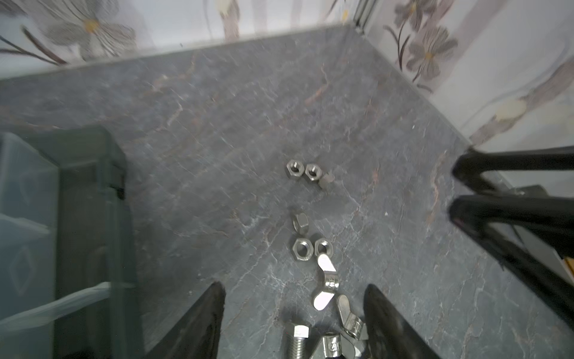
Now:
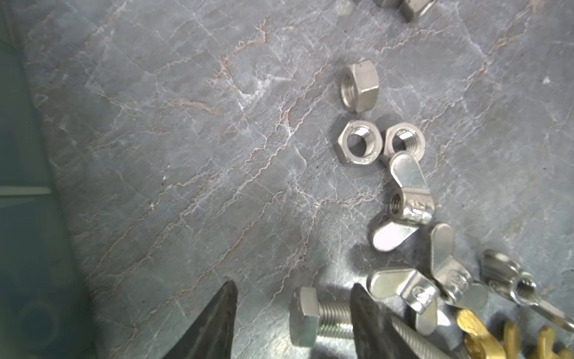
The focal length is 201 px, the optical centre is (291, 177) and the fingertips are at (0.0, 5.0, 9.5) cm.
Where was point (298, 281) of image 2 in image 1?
[274, 334]
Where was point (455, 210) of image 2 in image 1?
[354, 282]
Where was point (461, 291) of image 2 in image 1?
[359, 331]
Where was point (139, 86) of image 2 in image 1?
[190, 223]
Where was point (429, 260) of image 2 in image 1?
[340, 317]
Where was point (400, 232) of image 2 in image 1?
[327, 296]
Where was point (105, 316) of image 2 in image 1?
out of view
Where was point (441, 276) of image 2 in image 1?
[347, 325]
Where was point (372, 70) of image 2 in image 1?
[305, 217]
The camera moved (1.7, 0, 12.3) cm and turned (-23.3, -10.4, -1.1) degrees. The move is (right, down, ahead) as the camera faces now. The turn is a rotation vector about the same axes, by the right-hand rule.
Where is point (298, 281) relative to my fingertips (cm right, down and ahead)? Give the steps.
Same point in image 1: (274, 334)
Lens distortion: small, but non-square pixels can throw off triangulation
Depth ≈ 11.3 cm
Right of the camera ≈ 0.4 cm
Down from the camera ≈ 5.5 cm
From the fingertips = (right, down, depth) - fingertips = (0.4, 5.5, 11.3) - (0.0, 5.0, 9.5) = (0.4, 0.5, 1.8) cm
Would the fingertips close on that exact spot? maybe
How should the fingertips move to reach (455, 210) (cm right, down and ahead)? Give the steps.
Same point in image 1: (354, 282)
Lens distortion: small
With the camera's turn undone = (354, 282) rotated by (23.3, 10.4, 1.1) degrees = (386, 197)
Shift in x = 386 - 455 = -69 px
Pixels from centre = 386 - 291 = 95 px
Depth = (focal length · move right - pixels from centre · move ahead) / shift = (201 · 1.7 - 95 · 12.3) / (-69) = (341.7 - 1168.5) / (-69) = -826.8 / (-69) = 12.0 cm
Right of the camera = (x - centre x) · depth / focal length = (455 - 291) · 12.0 / 201 = 9.8 cm
Down from the camera = (y - centre y) · depth / focal length = (210 - 177) · 12.0 / 201 = 2.0 cm
From the fingertips = (right, down, depth) - fingertips = (9.8, 2.0, 12.0) - (0.0, 5.0, 9.5) = (9.8, -3.0, 2.5) cm
Would the fingertips close on that exact spot? no
